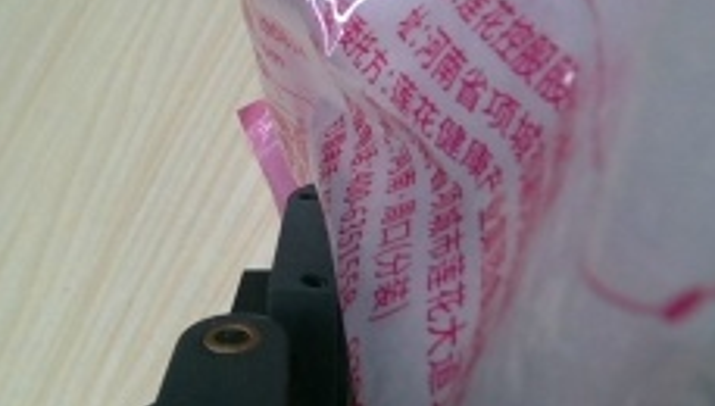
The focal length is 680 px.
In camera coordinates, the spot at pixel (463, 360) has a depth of 6.4 centimeters.
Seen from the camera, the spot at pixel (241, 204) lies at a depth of 19.1 centimeters.
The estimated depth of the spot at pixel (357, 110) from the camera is 7.8 centimeters.
